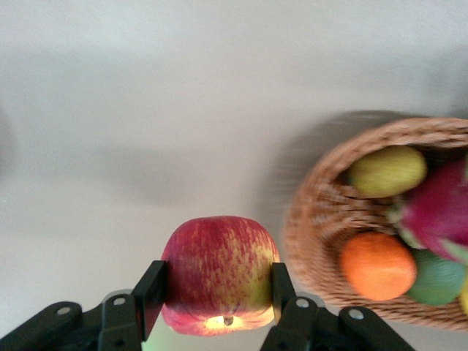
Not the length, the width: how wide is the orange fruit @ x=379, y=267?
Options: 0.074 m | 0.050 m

0.074 m

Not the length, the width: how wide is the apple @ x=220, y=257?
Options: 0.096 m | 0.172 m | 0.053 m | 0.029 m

0.053 m

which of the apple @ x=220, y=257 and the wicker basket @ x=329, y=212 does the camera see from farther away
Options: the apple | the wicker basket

the wicker basket

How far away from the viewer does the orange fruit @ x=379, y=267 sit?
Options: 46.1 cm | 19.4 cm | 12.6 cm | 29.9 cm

29.9 cm

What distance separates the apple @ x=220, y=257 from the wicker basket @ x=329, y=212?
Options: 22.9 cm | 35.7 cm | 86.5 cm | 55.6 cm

22.9 cm

